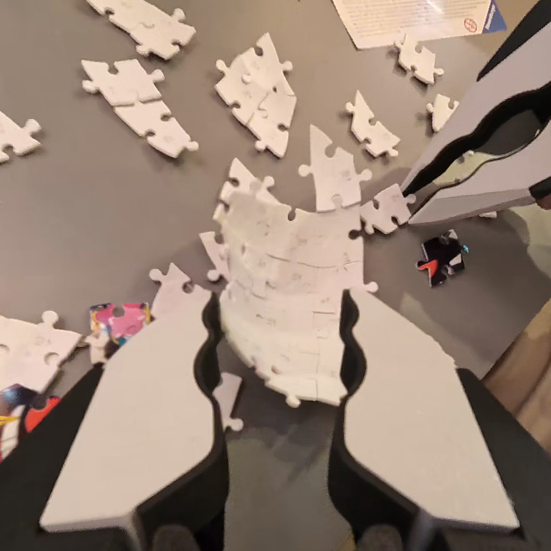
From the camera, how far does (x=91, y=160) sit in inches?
8.01

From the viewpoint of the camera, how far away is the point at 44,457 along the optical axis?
0.222 ft

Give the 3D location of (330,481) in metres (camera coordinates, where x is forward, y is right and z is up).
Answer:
(0.075, 0.011, -0.042)

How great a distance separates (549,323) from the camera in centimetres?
27.5

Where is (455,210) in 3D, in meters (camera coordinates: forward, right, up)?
(0.214, 0.096, 0.032)

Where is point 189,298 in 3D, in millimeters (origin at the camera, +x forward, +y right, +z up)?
(189, -41, -13)

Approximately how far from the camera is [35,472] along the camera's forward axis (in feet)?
0.213

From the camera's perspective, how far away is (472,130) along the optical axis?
208mm

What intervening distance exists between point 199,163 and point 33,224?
0.085 metres

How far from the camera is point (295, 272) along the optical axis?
197mm

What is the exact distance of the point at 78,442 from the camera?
7.1cm

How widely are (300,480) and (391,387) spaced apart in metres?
0.117

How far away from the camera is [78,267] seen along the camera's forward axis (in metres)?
0.183

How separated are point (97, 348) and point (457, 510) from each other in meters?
0.155

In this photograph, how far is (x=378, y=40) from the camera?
0.291m
